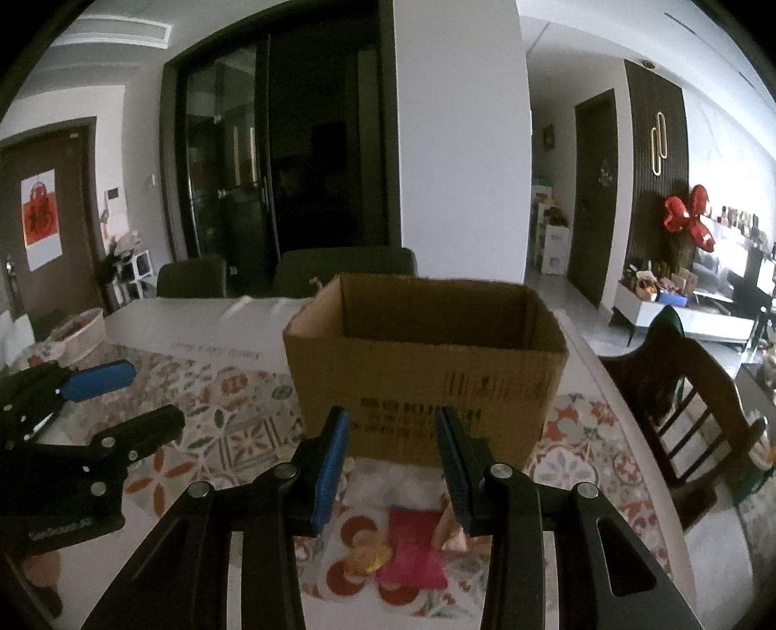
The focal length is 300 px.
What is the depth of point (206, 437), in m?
0.316
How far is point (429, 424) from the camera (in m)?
0.251
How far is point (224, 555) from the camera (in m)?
0.049
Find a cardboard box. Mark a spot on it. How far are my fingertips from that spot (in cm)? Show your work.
Where the fingertips would meet: pixel (395, 415), depth ≈ 12.9 cm
Cardboard box: pixel (389, 348), depth ≈ 21.8 cm
Ahead = object depth − fingertip depth = 21.8 − 12.9 = 8.9 cm
Right of the fingertips ≈ -0.4 cm
Down from the fingertips ≈ -2.5 cm
Distance = √(ahead² + right² + down²) = √(8.9² + (-0.4)² + (-2.5)²) = 9.3 cm
